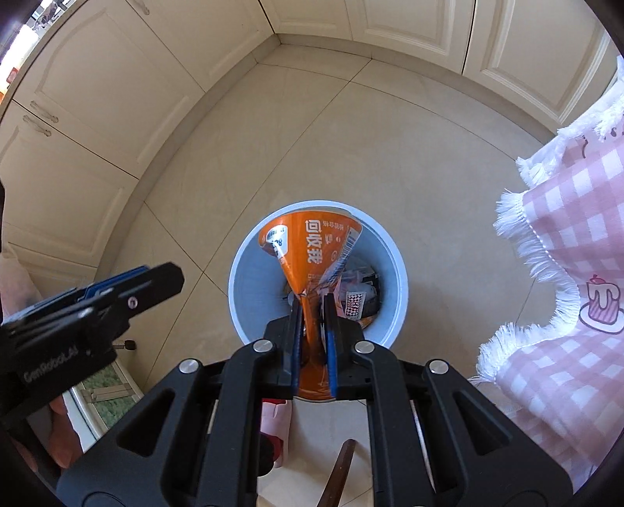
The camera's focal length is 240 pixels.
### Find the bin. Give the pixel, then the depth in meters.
[250, 281], 0.367 m

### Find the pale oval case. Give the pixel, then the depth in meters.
Not visible

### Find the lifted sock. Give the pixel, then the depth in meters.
No lifted sock in view

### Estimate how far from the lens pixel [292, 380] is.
0.069 m

